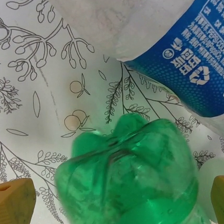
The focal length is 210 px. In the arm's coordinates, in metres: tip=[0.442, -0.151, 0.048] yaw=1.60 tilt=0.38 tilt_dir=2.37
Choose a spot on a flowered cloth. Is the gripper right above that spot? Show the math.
Flowered cloth: pixel (11, 89)
Going straight down, the gripper lands at: (107, 157)
Error right in the picture ≈ -0.049 m
Error up in the picture ≈ 0.043 m
Picture right, in the arm's axes = (cos(yaw), sin(yaw)) = (cos(1.60), sin(1.60)) = (-0.029, 1.000)
Picture up, in the arm's axes = (-sin(yaw), cos(yaw)) = (-1.000, -0.029)
Move = error right × picture right + error up × picture up = -0.049 × (-0.029, 1.000) + 0.043 × (-1.000, -0.029) = (-0.042, -0.050) m
Target = tip + move = (0.442, -0.151) + (-0.042, -0.050) = (0.400, -0.201) m
Distance to move = √((-0.042)² + (-0.050)²) = 0.065 m
Lined up (within 0.02 m)? 0.065 ≥ 0.02, so no
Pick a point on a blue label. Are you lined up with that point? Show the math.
Blue label: pixel (205, 52)
Going straight down, the gripper lands at: (107, 157)
Error right in the picture ≈ 0.023 m
Error up in the picture ≈ 0.056 m
Picture right, in the arm's axes = (cos(yaw), sin(yaw)) = (cos(1.60), sin(1.60)) = (-0.029, 1.000)
Picture up, in the arm's axes = (-sin(yaw), cos(yaw)) = (-1.000, -0.029)
Move = error right × picture right + error up × picture up = 0.023 × (-0.029, 1.000) + 0.056 × (-1.000, -0.029) = (-0.057, 0.021) m
Target = tip + move = (0.442, -0.151) + (-0.057, 0.021) = (0.385, -0.130) m
Distance to move = √((-0.057)² + 0.021²) = 0.061 m
Lined up (within 0.02 m)? 0.061 ≥ 0.02, so no
